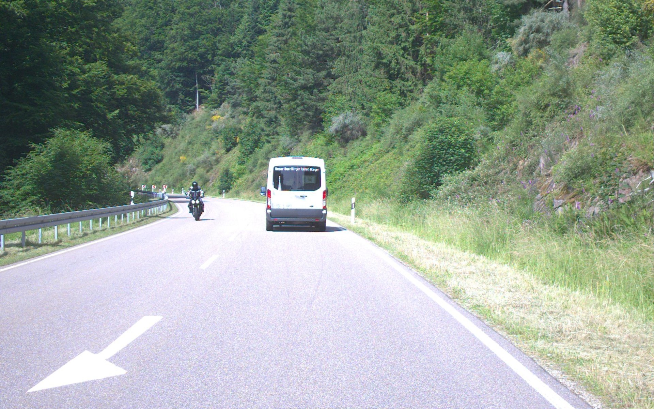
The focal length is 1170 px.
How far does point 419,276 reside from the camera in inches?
767

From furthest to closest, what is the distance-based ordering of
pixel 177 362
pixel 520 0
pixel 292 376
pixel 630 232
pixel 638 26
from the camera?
pixel 520 0 → pixel 638 26 → pixel 630 232 → pixel 177 362 → pixel 292 376

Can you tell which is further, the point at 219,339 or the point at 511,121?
the point at 511,121

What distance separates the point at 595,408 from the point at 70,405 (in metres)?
3.68

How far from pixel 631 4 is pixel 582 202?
1568cm

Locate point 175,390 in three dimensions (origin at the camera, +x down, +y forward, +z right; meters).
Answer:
(1.40, 8.65, -1.11)

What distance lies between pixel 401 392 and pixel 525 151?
38.3m

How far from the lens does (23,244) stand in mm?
27309

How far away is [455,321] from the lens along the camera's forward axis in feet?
43.2

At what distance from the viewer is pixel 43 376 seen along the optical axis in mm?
9290

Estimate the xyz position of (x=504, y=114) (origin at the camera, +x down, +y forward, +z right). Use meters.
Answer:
(-3.90, 53.38, 8.23)

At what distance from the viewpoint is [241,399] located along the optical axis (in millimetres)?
8410

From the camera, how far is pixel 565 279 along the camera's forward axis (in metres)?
18.5

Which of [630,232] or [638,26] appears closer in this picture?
[630,232]

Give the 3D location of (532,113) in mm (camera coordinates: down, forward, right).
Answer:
(-3540, 47952, 8532)

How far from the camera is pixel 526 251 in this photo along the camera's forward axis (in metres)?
22.4

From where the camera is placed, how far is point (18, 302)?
15.1 m

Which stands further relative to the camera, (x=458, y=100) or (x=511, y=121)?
(x=458, y=100)

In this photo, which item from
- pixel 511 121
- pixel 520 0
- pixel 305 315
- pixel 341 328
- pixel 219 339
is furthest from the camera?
pixel 520 0

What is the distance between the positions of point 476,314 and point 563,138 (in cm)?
2472

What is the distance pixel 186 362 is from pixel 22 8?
73282 millimetres

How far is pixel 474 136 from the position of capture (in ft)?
170

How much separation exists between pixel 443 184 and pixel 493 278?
32821mm
